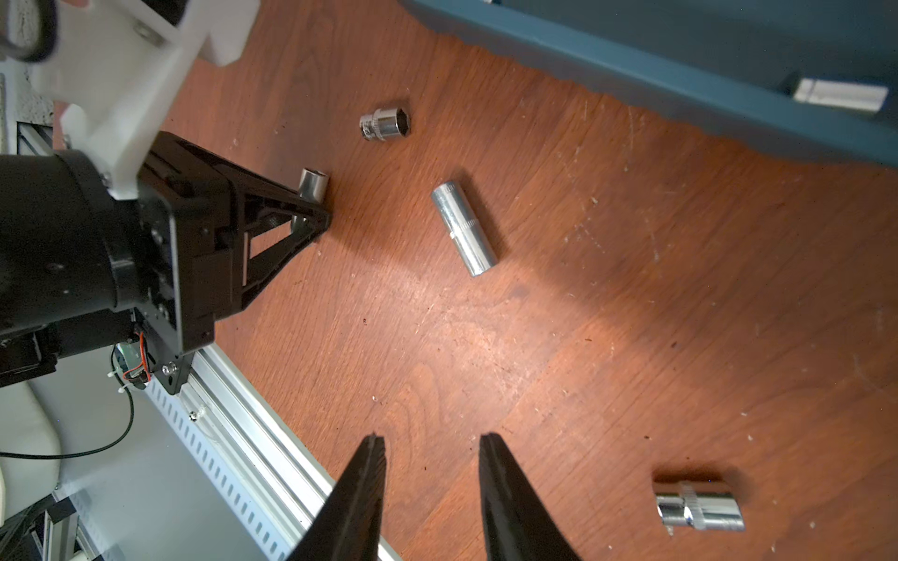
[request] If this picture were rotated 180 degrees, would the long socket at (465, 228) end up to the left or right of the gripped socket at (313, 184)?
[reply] left
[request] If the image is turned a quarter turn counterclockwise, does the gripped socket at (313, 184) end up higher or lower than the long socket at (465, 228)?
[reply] lower
